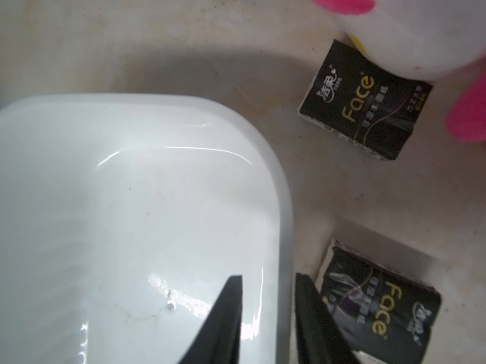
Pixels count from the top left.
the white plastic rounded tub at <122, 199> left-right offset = Left by 9.9 cm.
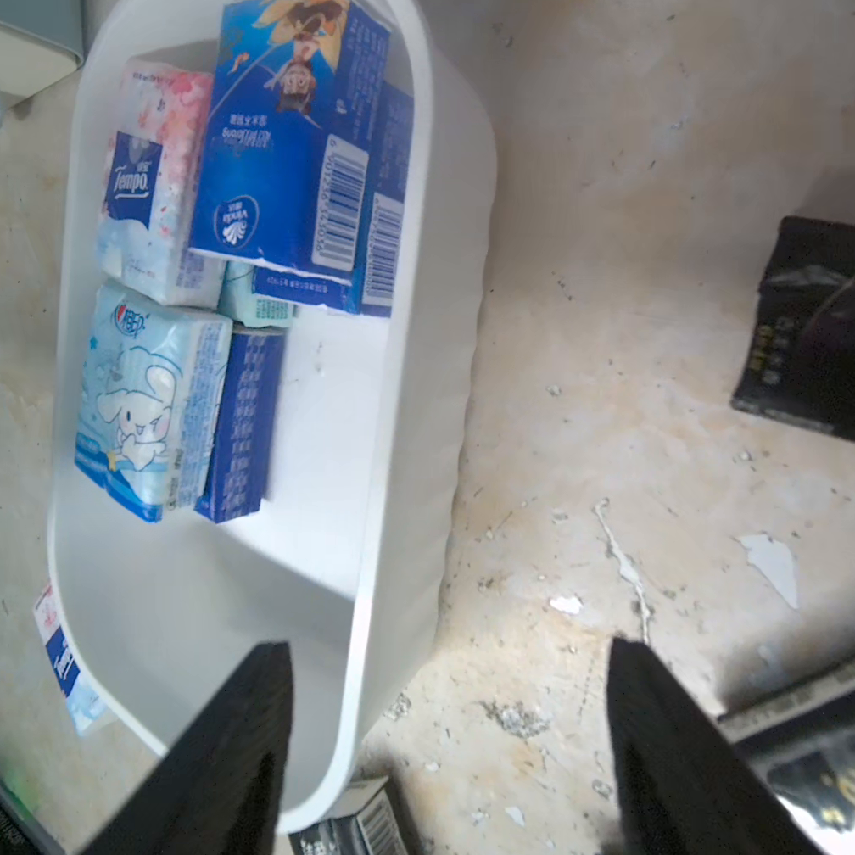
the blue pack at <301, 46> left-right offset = Left by 3.5 cm.
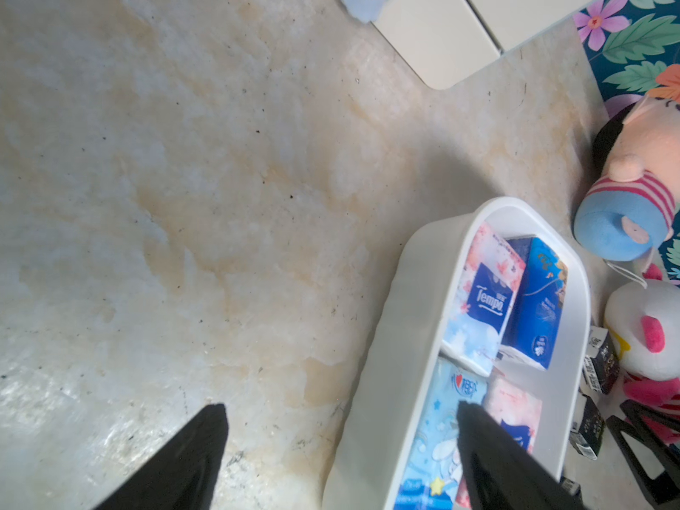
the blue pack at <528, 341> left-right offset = Right by 11.6 cm.
